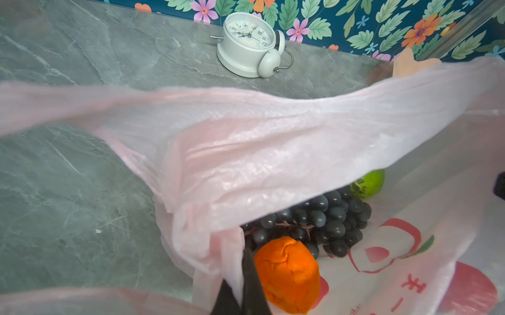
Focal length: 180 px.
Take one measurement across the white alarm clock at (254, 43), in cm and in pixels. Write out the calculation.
Real size ~ 11.7 cm
Opposite edges: (235, 73), (268, 23)
Size in pixels = sqrt((268 - 235)**2 + (73 - 23)**2) = 60 px
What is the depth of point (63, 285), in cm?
16.6
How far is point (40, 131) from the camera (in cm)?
21.9
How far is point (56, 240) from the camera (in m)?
0.179
